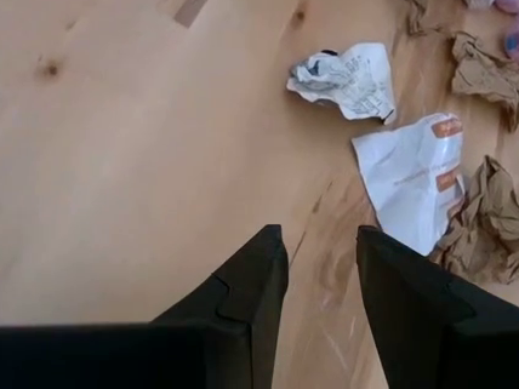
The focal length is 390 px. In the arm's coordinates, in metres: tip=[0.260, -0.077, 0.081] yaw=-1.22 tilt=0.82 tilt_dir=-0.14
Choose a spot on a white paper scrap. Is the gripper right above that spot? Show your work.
White paper scrap: pixel (347, 79)
Spot straight below the gripper: (225, 273)
Offset right in the picture ~ 0.062 m
Offset up in the picture ~ 0.111 m
Picture right, in the arm's axes = (cos(yaw), sin(yaw)) = (cos(-1.22), sin(-1.22)) = (0.344, -0.939)
Picture up, in the arm's axes = (-sin(yaw), cos(yaw)) = (0.939, 0.344)
Move = offset right * picture right + offset up * picture up = 0.062 * (0.344, -0.939) + 0.111 * (0.939, 0.344) = (0.126, -0.020) m
New position = tip + move = (0.260, -0.077) + (0.126, -0.020) = (0.386, -0.097) m
Length of the move = sqrt(0.126**2 + (-0.020)**2) = 0.128 m
Lined up (within 0.02 m)? 0.128 >= 0.02, so no
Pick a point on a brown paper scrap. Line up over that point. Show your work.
Brown paper scrap: pixel (500, 245)
Spot straight below the gripper: (225, 273)
Offset right in the picture ~ 0.159 m
Offset up in the picture ~ 0.021 m
Picture right, in the arm's axes = (cos(yaw), sin(yaw)) = (cos(-1.22), sin(-1.22)) = (0.344, -0.939)
Picture up, in the arm's axes = (-sin(yaw), cos(yaw)) = (0.939, 0.344)
Move = offset right * picture right + offset up * picture up = 0.159 * (0.344, -0.939) + 0.021 * (0.939, 0.344) = (0.074, -0.142) m
New position = tip + move = (0.260, -0.077) + (0.074, -0.142) = (0.334, -0.219) m
Length of the move = sqrt(0.074**2 + (-0.142)**2) = 0.160 m
Lined up to begin with (within 0.02 m)? 0.160 >= 0.02, so no
